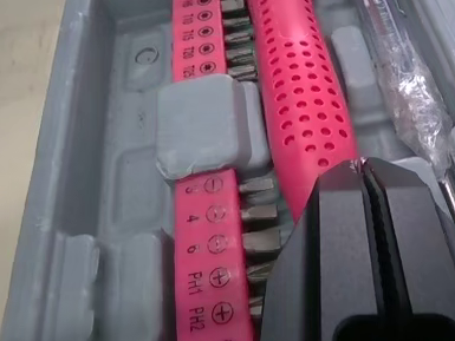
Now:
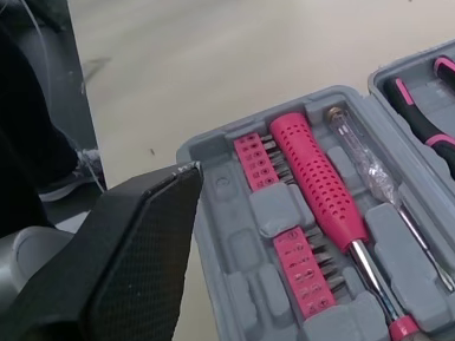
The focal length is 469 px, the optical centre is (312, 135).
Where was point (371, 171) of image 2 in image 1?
[404, 86]
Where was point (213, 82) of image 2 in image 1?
out of view
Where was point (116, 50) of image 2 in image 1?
out of view
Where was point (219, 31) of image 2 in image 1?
out of view
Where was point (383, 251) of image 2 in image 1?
hidden
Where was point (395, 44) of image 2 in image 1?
out of view
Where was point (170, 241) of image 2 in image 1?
on the gripper
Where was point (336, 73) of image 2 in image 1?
out of view
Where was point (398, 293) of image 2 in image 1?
out of view
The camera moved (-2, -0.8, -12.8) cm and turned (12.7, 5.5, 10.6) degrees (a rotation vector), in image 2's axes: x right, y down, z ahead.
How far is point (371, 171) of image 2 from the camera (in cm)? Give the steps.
Match in image 1: (404, 86)
Lens distortion: small
Corrected for the turn = (404, 86) rotated by (-12.7, -5.5, -10.6) degrees = (357, 178)
Disparity in x = 357 − 371 = -14 px
Pixels from centre = 357 − 312 = 45 px
Depth = (focal length × move right − pixels from centre × move ahead) ÷ disparity = (469 × (-2) − 45 × (-12.8)) ÷ (-14) = (-938 − (-576)) ÷ (-14) = -362 ÷ (-14) = 25.9 cm
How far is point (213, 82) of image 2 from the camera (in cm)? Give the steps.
Match in image 1: out of view, so can't triangulate
Estimated depth ≈ 36.3 cm
